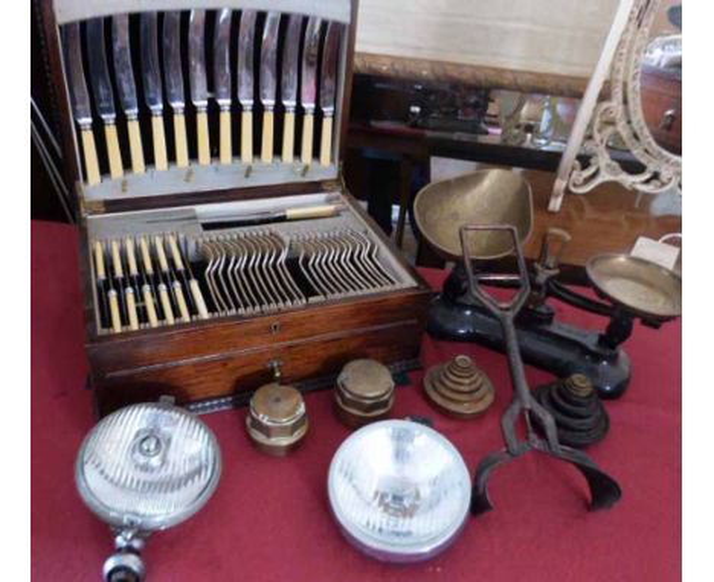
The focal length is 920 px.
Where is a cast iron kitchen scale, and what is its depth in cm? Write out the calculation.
Position in the image: (537, 316)
Opposite edges: (415, 209), (626, 337)
Size in the image = √((626 − 415)² + (337 − 209)²) = 247 px
Real size ≈ 36.5 cm
Depth = focal length × real size / size in the image = 920 × 36.5 / 247 = 136.0 cm
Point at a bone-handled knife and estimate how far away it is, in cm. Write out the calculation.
Position in the image: (80, 99)
Opposite edges: (69, 25), (93, 183)
Size in the image = √((93 − 69)² + (183 − 25)²) = 160 px
Real size ≈ 22.2 cm
Depth = focal length × real size / size in the image = 920 × 22.2 / 160 = 127.7 cm
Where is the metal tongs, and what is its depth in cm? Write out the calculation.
Position in the image: (519, 384)
Opposite edges: (479, 226), (592, 509)
Size in the image = √((592 − 479)² + (509 − 226)²) = 305 px
Real size ≈ 37.7 cm
Depth = focal length × real size / size in the image = 920 × 37.7 / 305 = 113.7 cm
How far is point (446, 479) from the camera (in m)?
1.115
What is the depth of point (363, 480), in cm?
111.3
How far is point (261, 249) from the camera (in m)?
1.360
